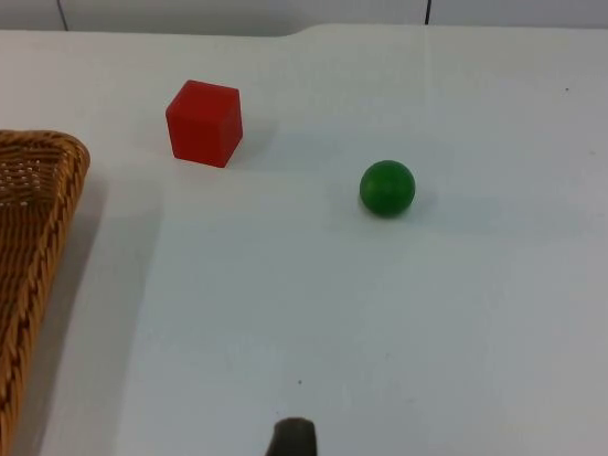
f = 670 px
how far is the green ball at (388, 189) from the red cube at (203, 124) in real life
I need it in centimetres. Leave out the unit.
16.1
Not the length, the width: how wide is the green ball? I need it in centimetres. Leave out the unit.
4.2
